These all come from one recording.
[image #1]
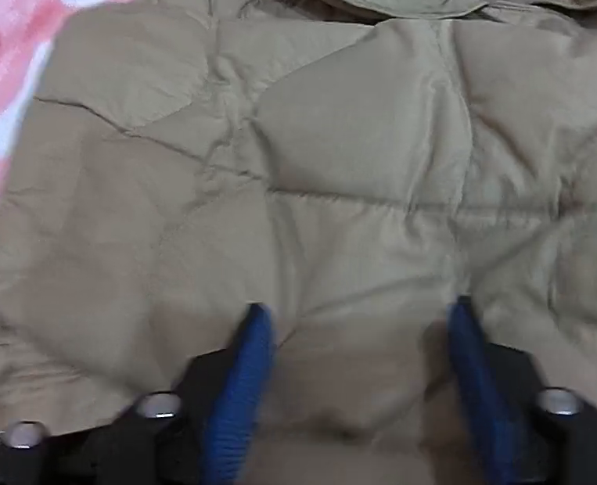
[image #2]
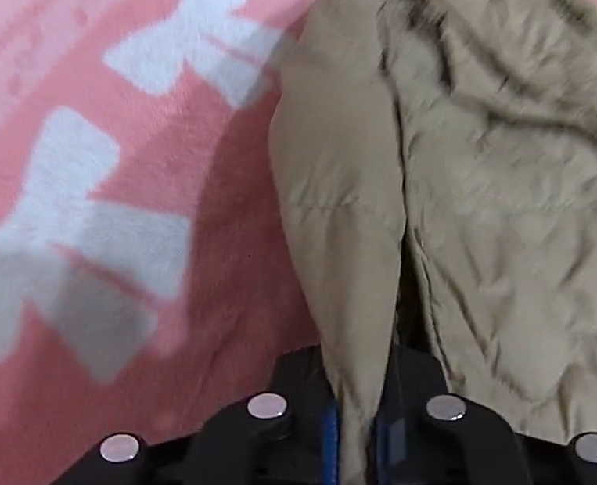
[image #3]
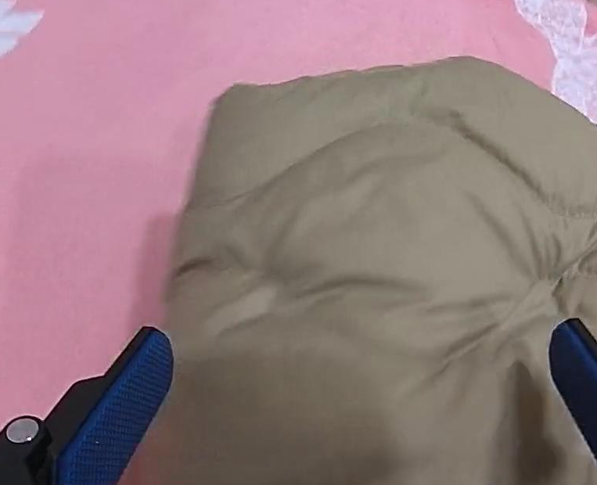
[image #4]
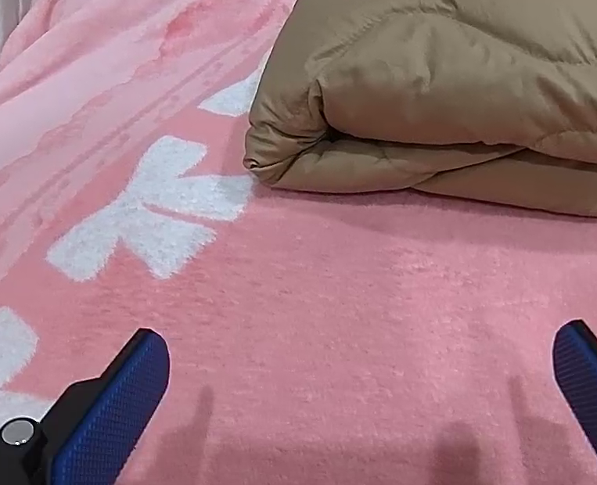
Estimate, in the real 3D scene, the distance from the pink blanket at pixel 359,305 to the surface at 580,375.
Around 99 mm.
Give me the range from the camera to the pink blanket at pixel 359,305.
184 mm.
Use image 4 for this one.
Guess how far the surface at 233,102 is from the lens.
It's about 331 mm away.
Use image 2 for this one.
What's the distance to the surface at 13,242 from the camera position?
Around 176 mm.
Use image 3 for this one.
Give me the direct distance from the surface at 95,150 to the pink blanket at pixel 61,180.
32 mm or so.
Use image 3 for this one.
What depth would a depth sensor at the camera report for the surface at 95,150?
Roughly 286 mm.
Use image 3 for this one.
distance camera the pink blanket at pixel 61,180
Depth: 267 mm.
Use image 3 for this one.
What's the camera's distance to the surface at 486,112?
Maybe 166 mm.
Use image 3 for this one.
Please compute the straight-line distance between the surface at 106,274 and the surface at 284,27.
That's roughly 265 mm.
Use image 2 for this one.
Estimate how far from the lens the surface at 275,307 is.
208 mm or so.
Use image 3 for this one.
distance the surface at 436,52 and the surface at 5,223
Straight line: 364 mm.
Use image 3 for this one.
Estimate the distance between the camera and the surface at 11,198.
About 253 mm from the camera.
